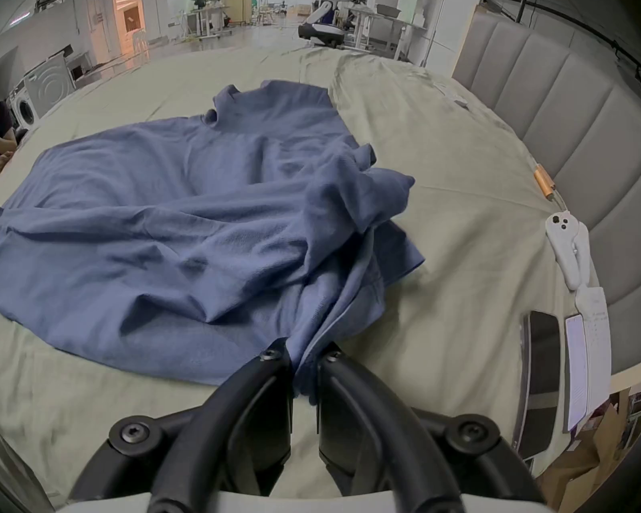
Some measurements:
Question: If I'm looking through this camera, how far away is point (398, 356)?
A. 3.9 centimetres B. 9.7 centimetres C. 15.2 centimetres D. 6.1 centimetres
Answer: C

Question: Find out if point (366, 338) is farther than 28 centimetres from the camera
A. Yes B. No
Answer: B

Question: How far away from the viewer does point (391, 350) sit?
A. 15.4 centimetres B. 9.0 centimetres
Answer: A

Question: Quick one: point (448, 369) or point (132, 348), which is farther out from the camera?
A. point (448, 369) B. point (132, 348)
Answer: A

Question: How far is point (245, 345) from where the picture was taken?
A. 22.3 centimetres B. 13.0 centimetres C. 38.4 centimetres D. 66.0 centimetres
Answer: B

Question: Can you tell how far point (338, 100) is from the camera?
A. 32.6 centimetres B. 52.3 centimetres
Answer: A

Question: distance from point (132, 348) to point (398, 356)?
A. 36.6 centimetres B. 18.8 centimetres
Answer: B

